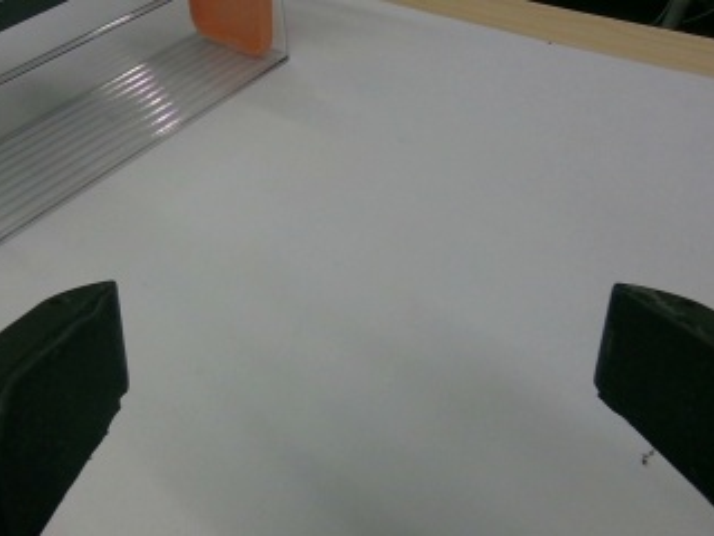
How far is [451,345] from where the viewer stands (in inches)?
7.75

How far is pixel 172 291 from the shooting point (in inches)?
8.53

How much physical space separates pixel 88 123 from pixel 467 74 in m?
0.25

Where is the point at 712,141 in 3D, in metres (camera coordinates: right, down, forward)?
(0.184, -0.066, 0.267)

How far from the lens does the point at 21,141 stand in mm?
294

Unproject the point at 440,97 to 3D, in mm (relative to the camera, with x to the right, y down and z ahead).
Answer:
(51, -106, 305)

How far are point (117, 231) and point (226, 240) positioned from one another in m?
0.06

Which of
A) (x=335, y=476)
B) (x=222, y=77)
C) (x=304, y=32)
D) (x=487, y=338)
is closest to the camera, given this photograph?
(x=335, y=476)

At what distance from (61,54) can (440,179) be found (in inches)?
12.06

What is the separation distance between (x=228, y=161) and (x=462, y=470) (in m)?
0.20

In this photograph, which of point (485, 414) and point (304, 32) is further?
point (304, 32)

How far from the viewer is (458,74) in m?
0.32

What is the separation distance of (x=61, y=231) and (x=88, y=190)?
31 mm

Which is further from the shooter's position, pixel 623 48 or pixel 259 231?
pixel 623 48

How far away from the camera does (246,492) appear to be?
16.3 centimetres

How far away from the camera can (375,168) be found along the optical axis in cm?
26.4

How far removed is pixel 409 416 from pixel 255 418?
5.7 centimetres

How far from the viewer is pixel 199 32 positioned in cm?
36.8

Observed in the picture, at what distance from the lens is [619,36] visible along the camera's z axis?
37.9 cm

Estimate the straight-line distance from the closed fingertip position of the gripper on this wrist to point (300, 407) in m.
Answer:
0.09

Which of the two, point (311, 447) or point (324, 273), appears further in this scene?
point (324, 273)

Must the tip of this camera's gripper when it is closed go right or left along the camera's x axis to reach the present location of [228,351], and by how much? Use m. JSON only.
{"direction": "left", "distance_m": 0.052}

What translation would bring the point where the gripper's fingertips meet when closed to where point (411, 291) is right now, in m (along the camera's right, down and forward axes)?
(0.024, 0.004, 0.100)

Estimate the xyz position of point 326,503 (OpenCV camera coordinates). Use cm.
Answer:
(-1.0, 7.8, 16.0)

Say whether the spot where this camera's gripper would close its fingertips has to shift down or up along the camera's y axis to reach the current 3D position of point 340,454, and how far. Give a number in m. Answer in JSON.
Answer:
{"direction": "down", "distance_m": 0.059}

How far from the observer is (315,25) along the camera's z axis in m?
0.37

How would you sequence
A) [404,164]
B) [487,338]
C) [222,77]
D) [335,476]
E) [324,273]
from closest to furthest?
[335,476] → [487,338] → [324,273] → [404,164] → [222,77]
